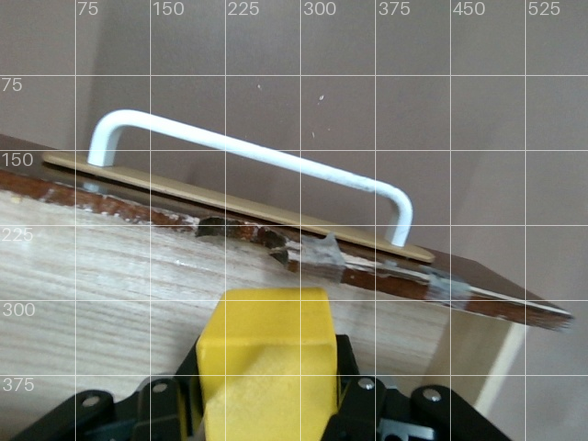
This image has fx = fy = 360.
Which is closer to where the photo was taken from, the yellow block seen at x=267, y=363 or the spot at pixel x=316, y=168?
the yellow block seen at x=267, y=363
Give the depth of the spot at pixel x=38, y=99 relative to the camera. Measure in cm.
29.5cm
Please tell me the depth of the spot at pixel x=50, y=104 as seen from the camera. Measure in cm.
29.6cm
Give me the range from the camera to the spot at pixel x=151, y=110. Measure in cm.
30.6cm
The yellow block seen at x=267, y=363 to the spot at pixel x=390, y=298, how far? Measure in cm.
12.9cm
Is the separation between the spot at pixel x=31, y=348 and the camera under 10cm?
no
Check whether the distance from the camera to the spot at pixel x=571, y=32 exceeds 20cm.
yes
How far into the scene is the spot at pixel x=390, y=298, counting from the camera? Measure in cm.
23.5cm
